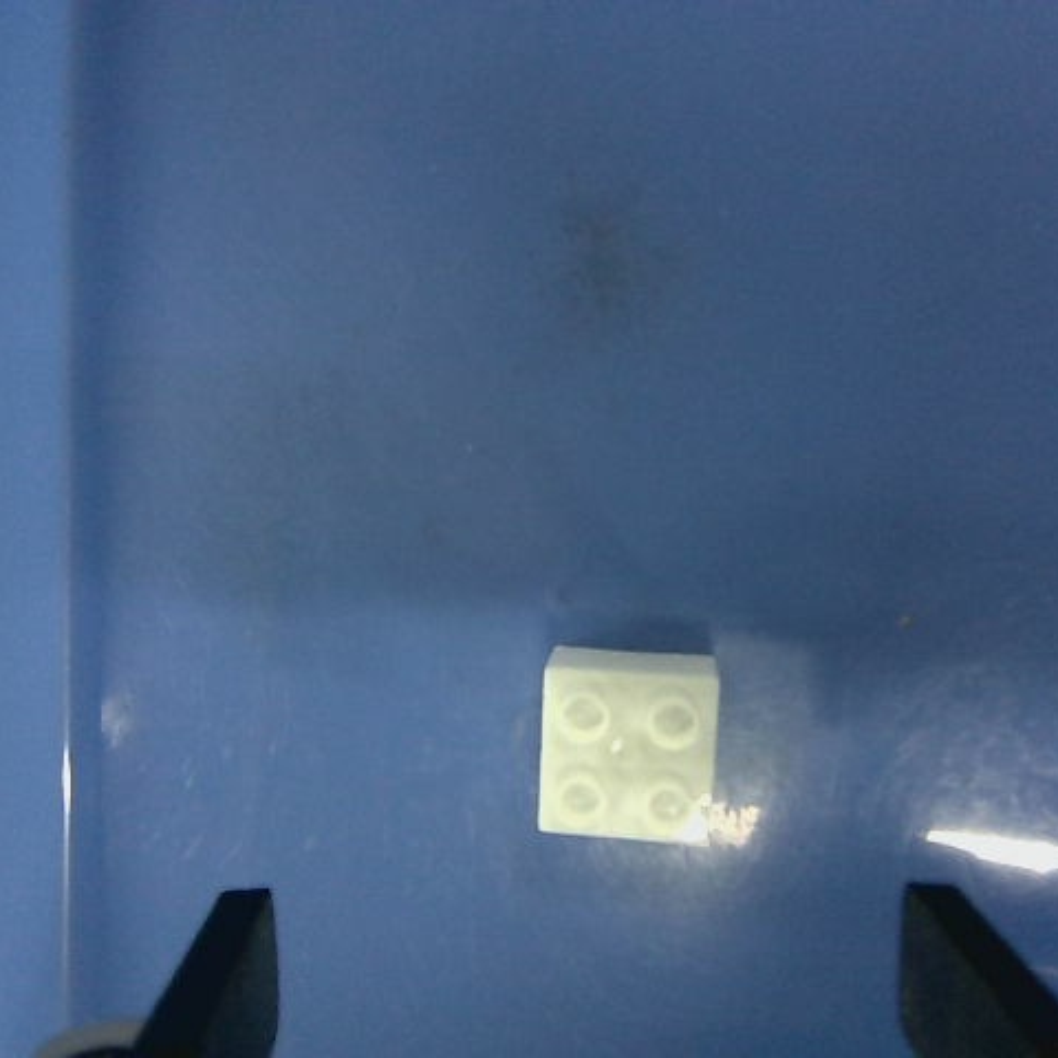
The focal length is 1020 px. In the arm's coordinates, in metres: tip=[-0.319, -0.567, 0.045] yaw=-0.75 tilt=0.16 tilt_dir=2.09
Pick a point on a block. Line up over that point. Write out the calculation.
Block: pixel (627, 717)
Where the gripper would land: (607, 822)
Gap right in the image ≈ 0.004 m
Gap up in the image ≈ 0.021 m
Image right, in the arm's axes = (cos(yaw), sin(yaw)) = (cos(-0.75), sin(-0.75)) = (0.732, -0.682)
Image up, in the arm's axes = (-sin(yaw), cos(yaw)) = (0.682, 0.732)
Move = gap right · image right + gap up · image up = 0.004 · (0.732, -0.682) + 0.021 · (0.682, 0.732) = (0.017, 0.013) m
Target = tip + move = (-0.319, -0.567) + (0.017, 0.013) = (-0.302, -0.554) m
Length of the move = √(0.017² + 0.013²) = 0.021 m
Lined up to begin with (within 0.02 m)? 0.021 ≥ 0.02, so no
